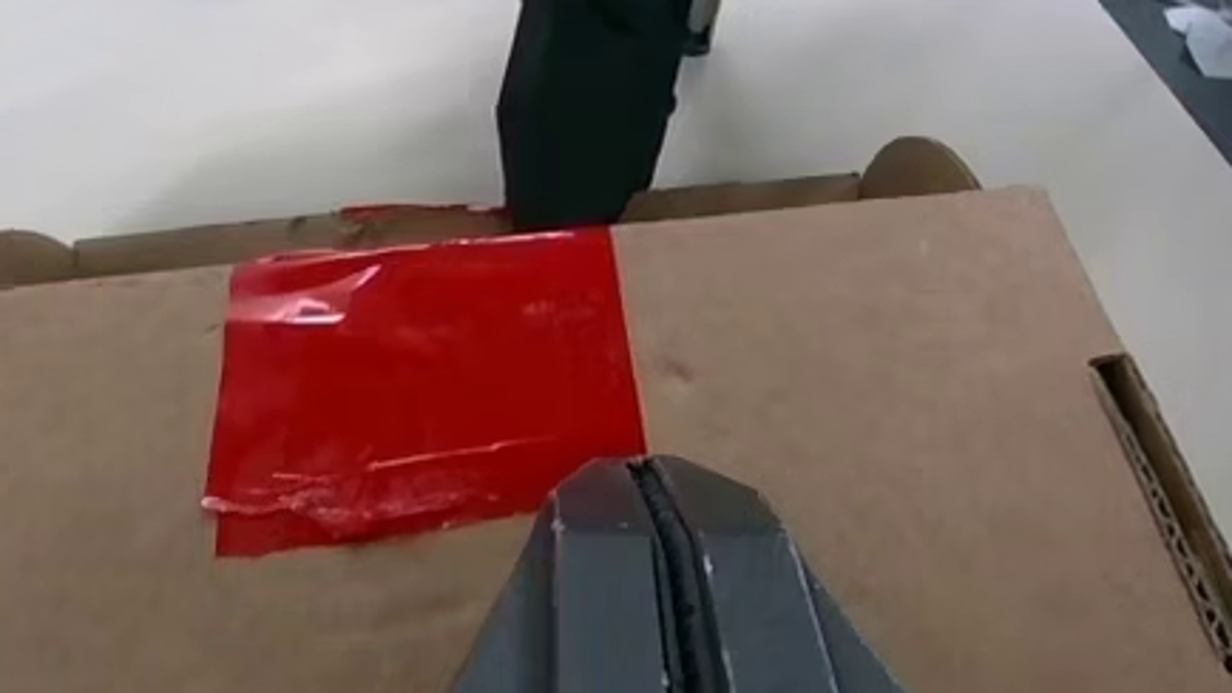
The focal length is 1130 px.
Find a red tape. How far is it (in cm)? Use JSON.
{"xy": [424, 387], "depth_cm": 11.5}
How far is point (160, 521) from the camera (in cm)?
10.8
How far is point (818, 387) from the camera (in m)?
0.113
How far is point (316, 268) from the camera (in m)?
0.123
